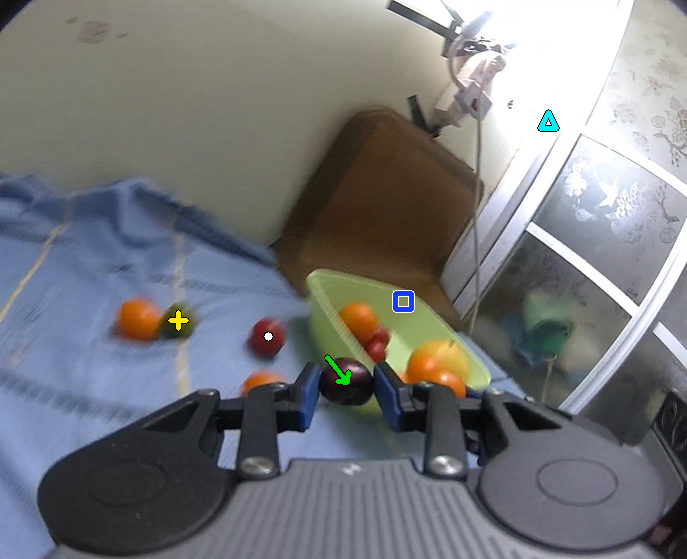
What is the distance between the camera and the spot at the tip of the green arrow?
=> 14.1 centimeters
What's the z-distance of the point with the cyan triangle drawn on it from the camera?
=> 54.1 centimeters
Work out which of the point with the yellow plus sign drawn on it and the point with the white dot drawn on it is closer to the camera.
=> the point with the yellow plus sign drawn on it
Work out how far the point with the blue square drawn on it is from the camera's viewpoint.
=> 40.7 centimeters
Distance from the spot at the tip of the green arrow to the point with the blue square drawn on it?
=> 27.7 centimeters
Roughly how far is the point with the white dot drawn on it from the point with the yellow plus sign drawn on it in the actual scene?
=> 7.4 centimeters
